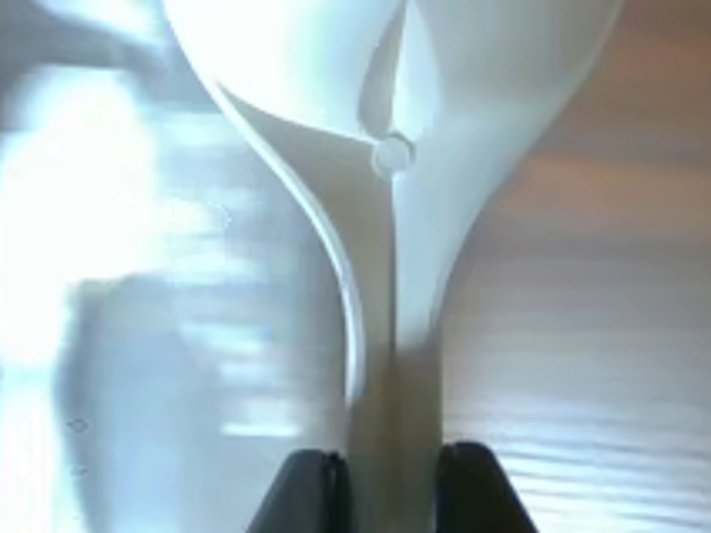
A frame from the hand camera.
Prompt: the depth at the surface at (x=78, y=25)? Answer in m.
Response: 0.279

Prompt: the depth at the surface at (x=290, y=484)? Answer in m.
Response: 0.087

Prompt: the depth at the surface at (x=360, y=18)? Answer in m.
Response: 0.087

Prompt: the depth at the surface at (x=266, y=326)? Answer in m.
Response: 0.273

